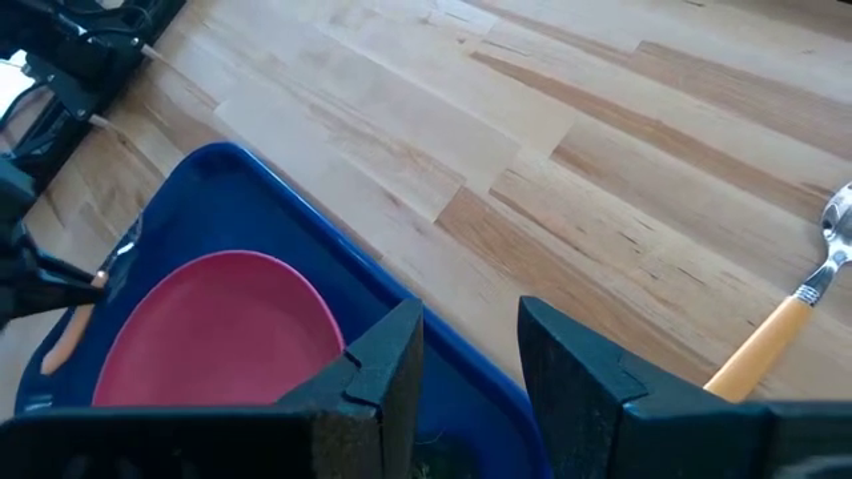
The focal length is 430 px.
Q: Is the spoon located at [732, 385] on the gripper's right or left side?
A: The spoon located at [732, 385]? right.
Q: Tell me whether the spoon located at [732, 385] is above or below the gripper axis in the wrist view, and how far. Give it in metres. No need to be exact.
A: 0.11 m down relative to the gripper axis.
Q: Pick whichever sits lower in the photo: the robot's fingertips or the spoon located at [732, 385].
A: The spoon located at [732, 385] is lower in the photo.
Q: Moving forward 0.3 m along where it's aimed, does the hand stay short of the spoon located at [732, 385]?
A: nope
